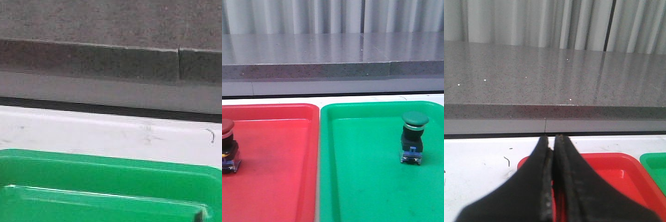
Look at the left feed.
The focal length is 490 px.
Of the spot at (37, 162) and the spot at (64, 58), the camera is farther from the spot at (64, 58).
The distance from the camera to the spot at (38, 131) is 0.593 m.
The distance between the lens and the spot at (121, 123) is 0.591 m.
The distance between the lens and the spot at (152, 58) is 0.540 m.
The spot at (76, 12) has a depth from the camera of 0.633 m.
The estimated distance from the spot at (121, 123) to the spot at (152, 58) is 0.095 m.
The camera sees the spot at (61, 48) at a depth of 0.568 m.
